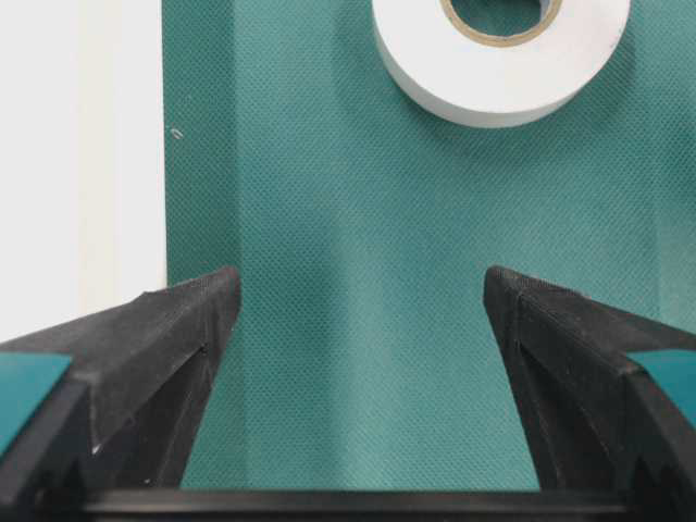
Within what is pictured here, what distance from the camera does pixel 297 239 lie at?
0.22 m

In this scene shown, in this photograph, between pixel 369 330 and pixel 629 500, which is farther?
pixel 369 330

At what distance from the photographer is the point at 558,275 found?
0.706 feet

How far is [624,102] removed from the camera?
0.22 meters

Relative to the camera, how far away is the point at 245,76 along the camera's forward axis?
0.732 ft

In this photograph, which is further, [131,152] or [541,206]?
[541,206]

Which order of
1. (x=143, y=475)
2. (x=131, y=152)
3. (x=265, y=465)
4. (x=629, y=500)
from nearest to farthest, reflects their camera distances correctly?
(x=629, y=500), (x=143, y=475), (x=131, y=152), (x=265, y=465)

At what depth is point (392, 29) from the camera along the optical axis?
20.3cm

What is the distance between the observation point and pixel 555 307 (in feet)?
0.42

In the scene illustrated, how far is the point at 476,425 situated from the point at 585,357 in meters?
0.11

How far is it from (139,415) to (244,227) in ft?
0.32

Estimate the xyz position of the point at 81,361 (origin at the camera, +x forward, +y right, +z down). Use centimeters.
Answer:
(10.1, -3.7, 1.5)

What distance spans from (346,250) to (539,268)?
0.199 ft

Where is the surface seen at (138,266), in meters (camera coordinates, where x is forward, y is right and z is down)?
(0.175, -0.050, 0.003)

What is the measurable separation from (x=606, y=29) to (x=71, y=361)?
0.571 feet

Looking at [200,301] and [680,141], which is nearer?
[200,301]

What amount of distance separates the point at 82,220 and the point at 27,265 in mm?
23

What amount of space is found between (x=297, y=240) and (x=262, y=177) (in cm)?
2.3

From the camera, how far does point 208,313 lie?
0.472 feet

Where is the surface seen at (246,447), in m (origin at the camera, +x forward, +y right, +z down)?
(0.215, -0.028, 0.060)

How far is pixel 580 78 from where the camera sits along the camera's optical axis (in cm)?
20.0

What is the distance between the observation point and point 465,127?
0.22 metres

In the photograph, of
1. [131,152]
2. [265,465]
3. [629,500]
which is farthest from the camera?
[265,465]
